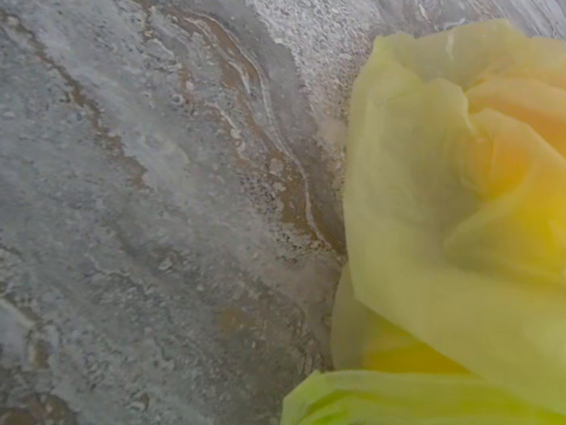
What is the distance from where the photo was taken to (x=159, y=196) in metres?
0.17

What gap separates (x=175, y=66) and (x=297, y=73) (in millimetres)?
43

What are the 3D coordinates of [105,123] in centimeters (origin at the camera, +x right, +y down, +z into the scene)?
(-4.8, -2.5, 17.5)

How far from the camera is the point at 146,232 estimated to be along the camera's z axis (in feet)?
0.56

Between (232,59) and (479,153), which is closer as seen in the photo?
(479,153)

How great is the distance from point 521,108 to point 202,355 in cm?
11.4

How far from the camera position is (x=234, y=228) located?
0.18 m

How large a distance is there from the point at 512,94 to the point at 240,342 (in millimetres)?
108

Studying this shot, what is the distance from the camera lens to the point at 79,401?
0.15m

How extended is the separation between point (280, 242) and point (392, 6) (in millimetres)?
124

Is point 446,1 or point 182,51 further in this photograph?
point 446,1

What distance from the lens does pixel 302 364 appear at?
6.97 inches

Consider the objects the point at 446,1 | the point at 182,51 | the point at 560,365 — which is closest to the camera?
the point at 560,365

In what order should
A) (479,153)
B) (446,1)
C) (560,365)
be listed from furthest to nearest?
(446,1) → (479,153) → (560,365)

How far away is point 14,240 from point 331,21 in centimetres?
13.1

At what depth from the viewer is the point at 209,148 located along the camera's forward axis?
7.26 inches

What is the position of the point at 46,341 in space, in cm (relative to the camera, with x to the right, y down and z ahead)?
(-5.4, 2.9, 15.6)

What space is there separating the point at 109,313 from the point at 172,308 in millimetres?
15

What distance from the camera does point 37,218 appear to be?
16.2 cm

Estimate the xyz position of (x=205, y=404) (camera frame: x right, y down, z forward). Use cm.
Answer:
(-1.9, 5.0, 16.4)

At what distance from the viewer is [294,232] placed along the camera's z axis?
18.8cm

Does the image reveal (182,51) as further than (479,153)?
Yes

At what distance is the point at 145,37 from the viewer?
187mm
